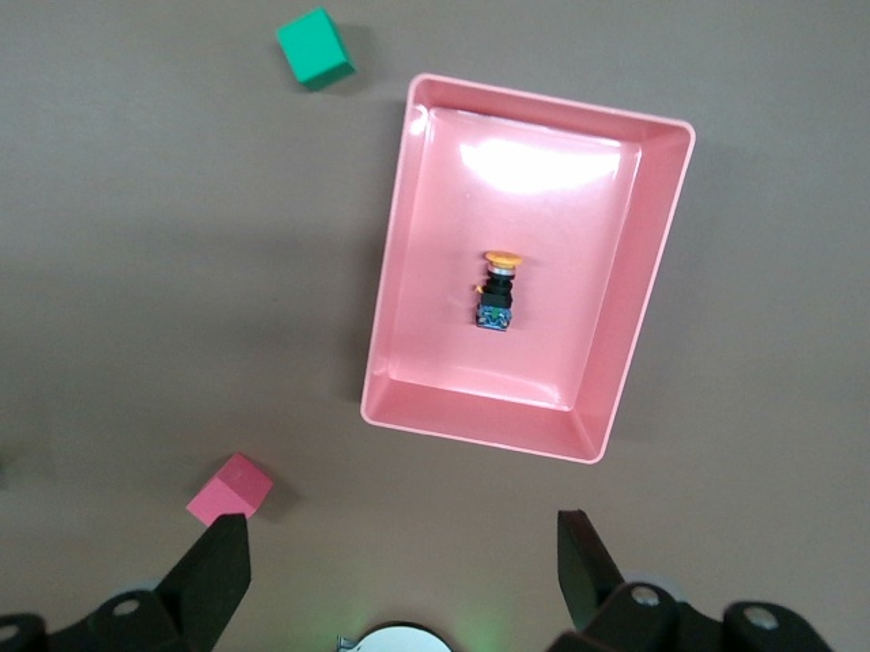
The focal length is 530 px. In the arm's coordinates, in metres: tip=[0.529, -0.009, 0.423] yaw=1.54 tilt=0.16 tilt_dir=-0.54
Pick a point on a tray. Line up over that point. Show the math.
Tray: at (544, 107)
Going straight down, the gripper lands at: (453, 285)
Offset right in the image ≈ 0.082 m
Offset up in the image ≈ 0.170 m
Image right, in the arm's axes = (cos(yaw), sin(yaw)) = (cos(1.54), sin(1.54)) = (0.031, 1.000)
Image up, in the arm's axes = (-sin(yaw), cos(yaw)) = (-1.000, 0.031)
Move = offset right × image right + offset up × image up = 0.082 × (0.031, 1.000) + 0.170 × (-1.000, 0.031) = (-0.167, 0.087) m
Target = tip + move = (0.529, -0.009) + (-0.167, 0.087) = (0.362, 0.078) m
Length of the move = √((-0.167)² + 0.087²) = 0.188 m
Lined up to begin with (within 0.02 m)? 0.188 ≥ 0.02, so no
